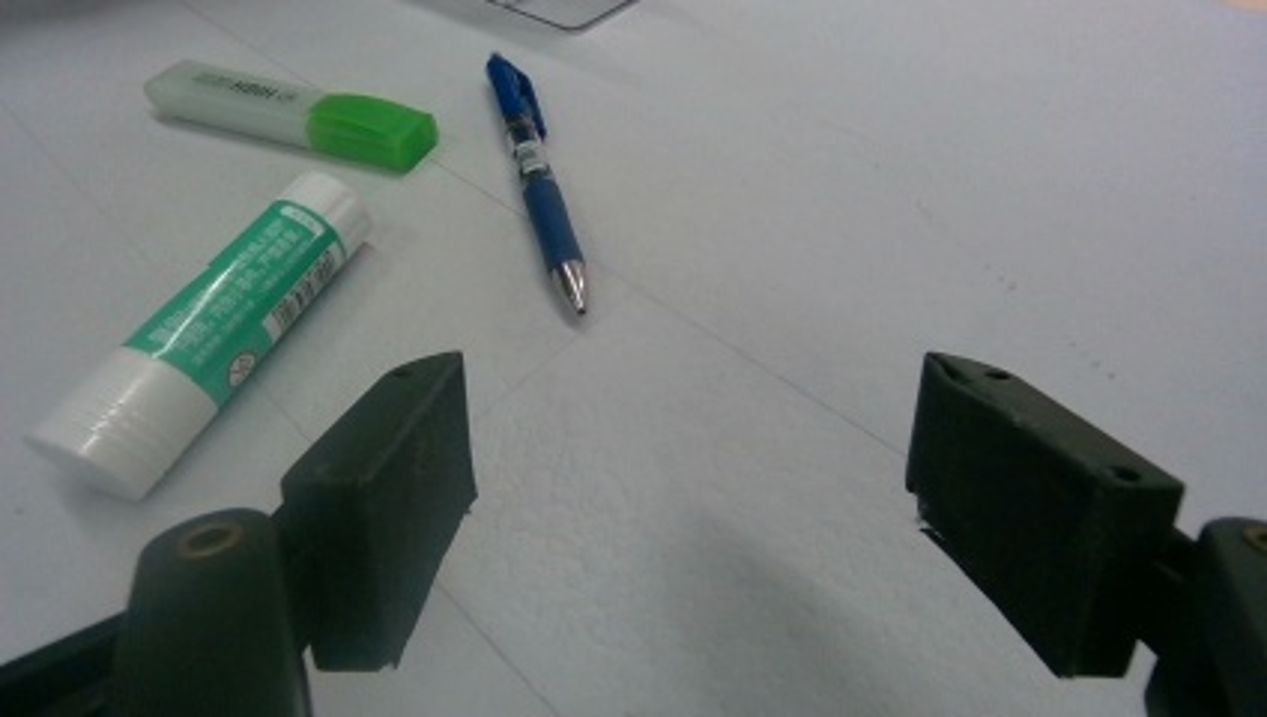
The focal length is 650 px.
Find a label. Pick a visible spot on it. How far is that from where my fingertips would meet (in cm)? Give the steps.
Where the fingertips would meet: at (683, 395), depth ≈ 11.2 cm
Label: at (222, 321), depth ≈ 15.7 cm
Forward = object depth - fingertip depth = 15.7 - 11.2 = 4.5 cm
Right of the fingertips ≈ -10.9 cm
Down from the fingertips ≈ -1.5 cm
Distance = √(forward² + right² + down²) = √(4.5² + (-10.9)² + (-1.5)²) = 11.9 cm
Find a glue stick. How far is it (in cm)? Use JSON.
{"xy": [129, 419], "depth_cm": 14.1}
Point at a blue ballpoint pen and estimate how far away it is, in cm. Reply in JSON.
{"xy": [512, 85], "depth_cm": 24.8}
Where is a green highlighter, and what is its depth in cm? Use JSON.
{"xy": [357, 126], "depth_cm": 22.3}
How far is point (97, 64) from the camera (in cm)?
28.7
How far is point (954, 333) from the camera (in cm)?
17.7
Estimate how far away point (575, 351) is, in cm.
17.6
